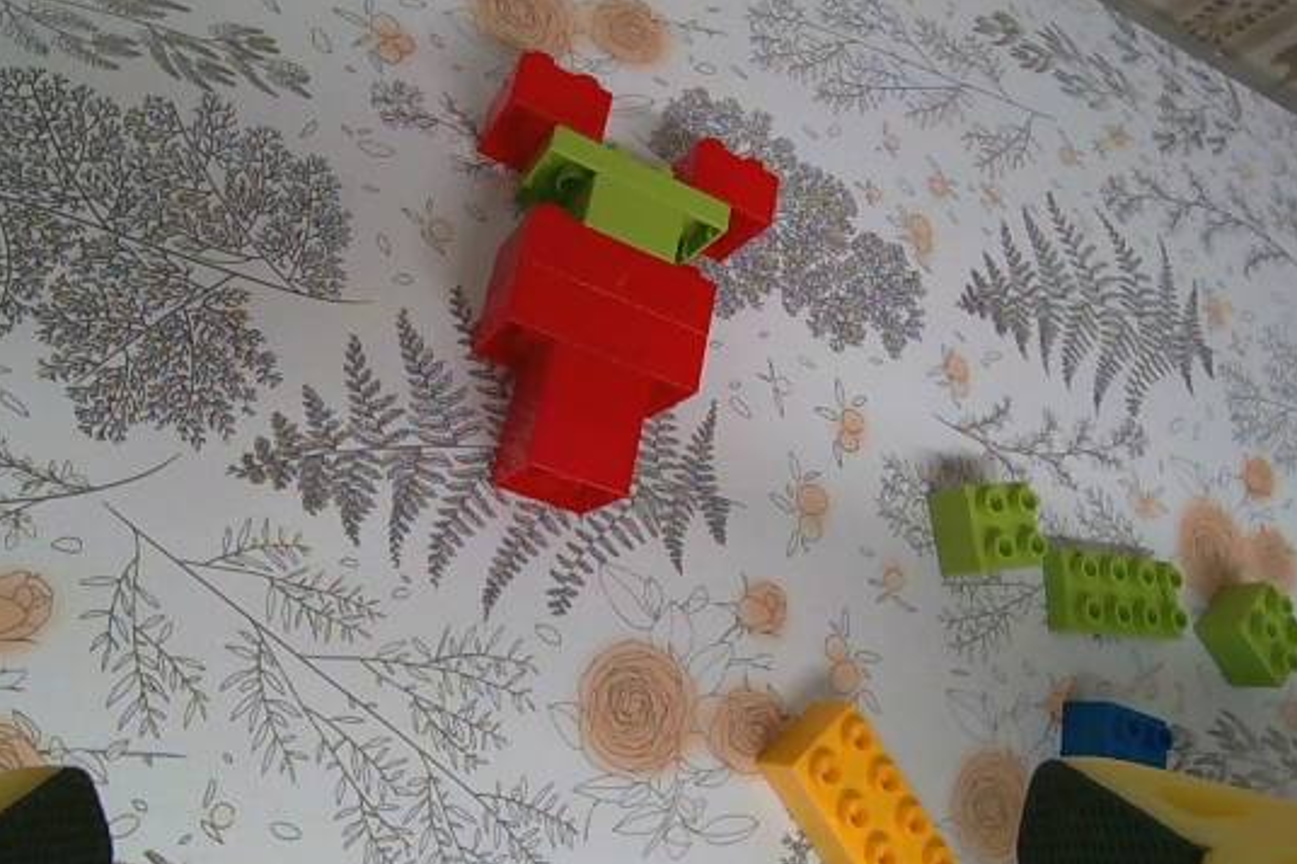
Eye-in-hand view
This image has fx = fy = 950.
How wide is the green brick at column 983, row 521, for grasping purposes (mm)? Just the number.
37
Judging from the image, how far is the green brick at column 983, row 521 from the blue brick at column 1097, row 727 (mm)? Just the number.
87
